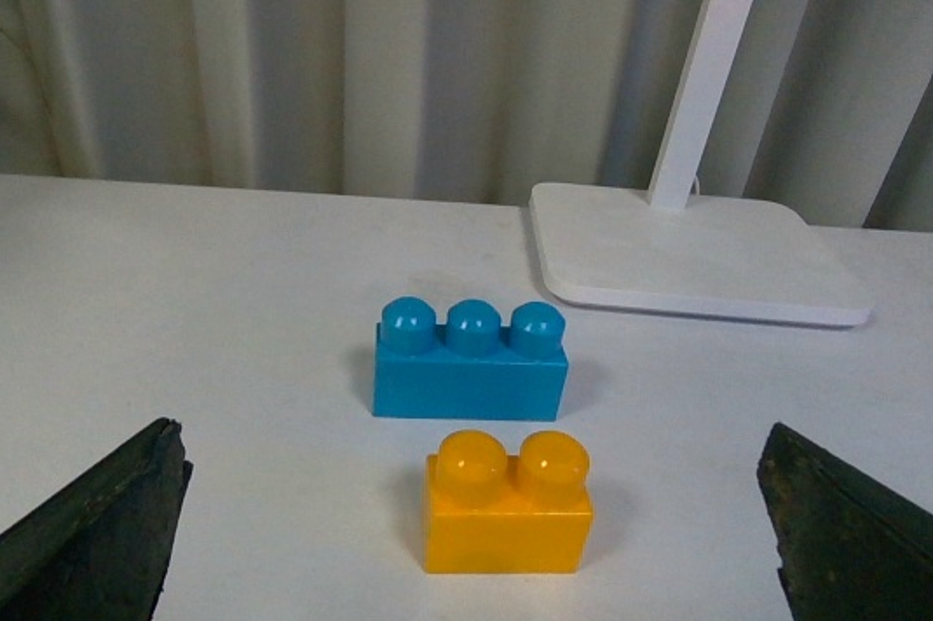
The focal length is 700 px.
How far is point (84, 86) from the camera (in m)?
0.587
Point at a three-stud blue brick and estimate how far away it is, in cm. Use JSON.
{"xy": [469, 361], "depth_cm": 34.1}
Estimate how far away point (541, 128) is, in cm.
61.2
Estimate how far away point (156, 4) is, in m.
0.574
